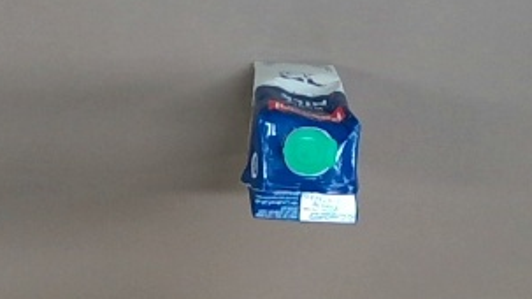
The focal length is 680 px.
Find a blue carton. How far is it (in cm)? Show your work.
Pixel: (301, 173)
Opposite edges: (250, 139), (357, 145)
Span in the image = √((357 − 250)² + (145 − 139)²) = 107 px
Actual span ≈ 7.3 cm
Distance = focal length × actual span ÷ span in the image = 680 × 7.3 ÷ 107 = 46.4 cm
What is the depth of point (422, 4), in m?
0.631
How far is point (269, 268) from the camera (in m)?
0.685
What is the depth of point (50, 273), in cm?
68.7
